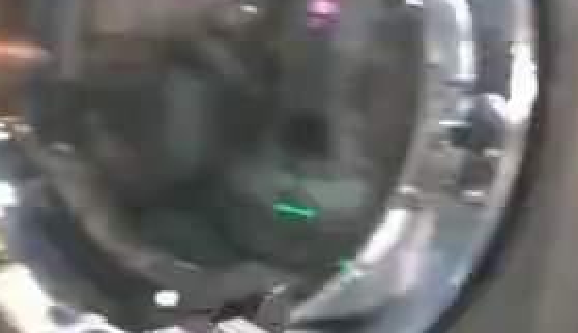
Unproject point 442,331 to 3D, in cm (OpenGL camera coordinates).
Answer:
(11.0, -11.8, -48.4)

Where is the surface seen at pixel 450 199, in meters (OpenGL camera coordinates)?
(0.110, -0.023, -0.457)

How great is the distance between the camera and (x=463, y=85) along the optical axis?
444 millimetres

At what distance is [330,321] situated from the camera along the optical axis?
0.496 meters

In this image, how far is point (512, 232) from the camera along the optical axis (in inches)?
18.33

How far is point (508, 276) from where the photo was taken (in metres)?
0.473

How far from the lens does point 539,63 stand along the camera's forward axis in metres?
0.431

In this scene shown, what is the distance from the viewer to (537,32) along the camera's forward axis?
42.4 centimetres

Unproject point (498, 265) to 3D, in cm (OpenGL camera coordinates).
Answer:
(14.8, -7.1, -47.2)

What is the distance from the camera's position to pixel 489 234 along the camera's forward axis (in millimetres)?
452

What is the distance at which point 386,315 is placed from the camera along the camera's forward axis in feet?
1.591

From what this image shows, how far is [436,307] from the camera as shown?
472 millimetres
